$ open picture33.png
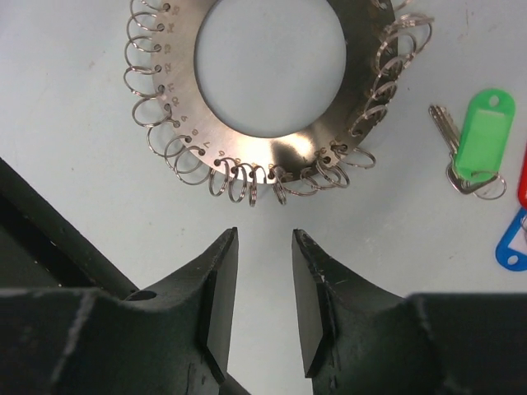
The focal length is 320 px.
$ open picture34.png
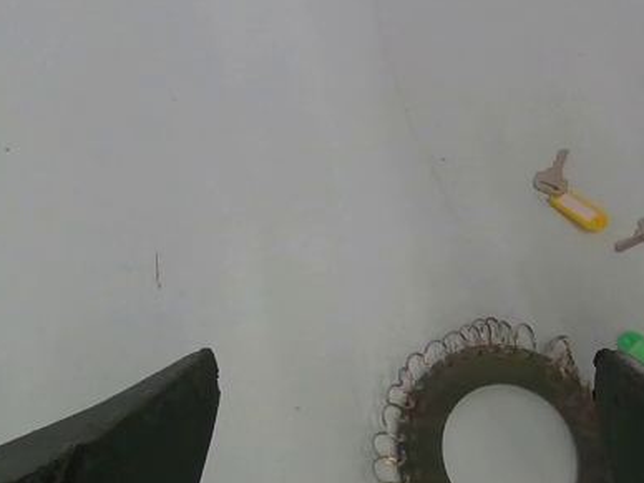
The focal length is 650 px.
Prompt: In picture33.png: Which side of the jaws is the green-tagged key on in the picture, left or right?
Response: right

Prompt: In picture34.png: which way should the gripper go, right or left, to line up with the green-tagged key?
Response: right

